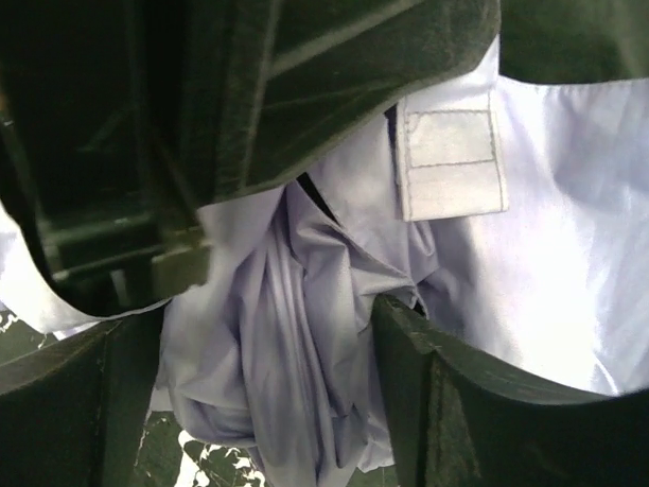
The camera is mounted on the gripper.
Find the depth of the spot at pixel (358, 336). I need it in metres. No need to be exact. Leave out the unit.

0.14

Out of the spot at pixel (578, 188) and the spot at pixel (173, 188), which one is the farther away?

spot at pixel (578, 188)

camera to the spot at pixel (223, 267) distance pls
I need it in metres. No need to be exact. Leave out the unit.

0.13

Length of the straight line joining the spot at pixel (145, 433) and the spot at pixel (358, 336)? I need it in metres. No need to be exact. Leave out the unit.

0.16

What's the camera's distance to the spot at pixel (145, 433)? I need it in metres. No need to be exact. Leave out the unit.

0.23

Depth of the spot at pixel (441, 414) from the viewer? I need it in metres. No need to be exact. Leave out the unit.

0.09

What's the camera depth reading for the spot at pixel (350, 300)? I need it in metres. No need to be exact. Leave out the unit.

0.13

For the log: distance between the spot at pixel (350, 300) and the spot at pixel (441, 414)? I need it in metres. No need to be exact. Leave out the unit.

0.05

